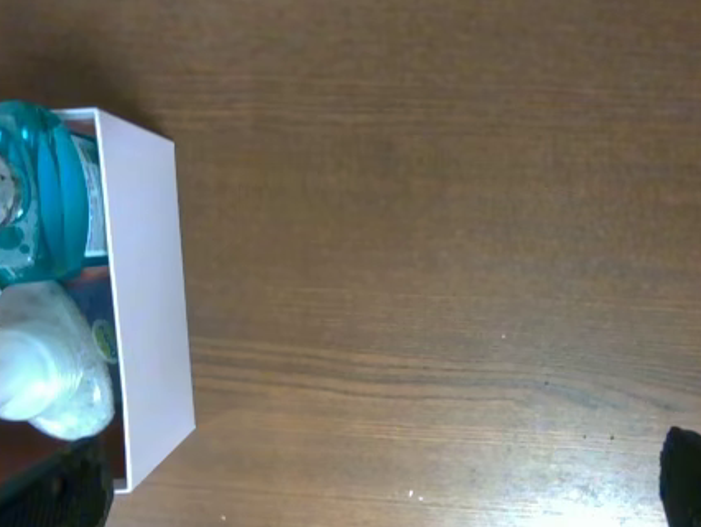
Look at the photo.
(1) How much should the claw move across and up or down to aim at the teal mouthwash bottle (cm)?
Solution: left: 13.6 cm, up: 1.5 cm
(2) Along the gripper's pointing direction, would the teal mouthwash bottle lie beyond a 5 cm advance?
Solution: yes
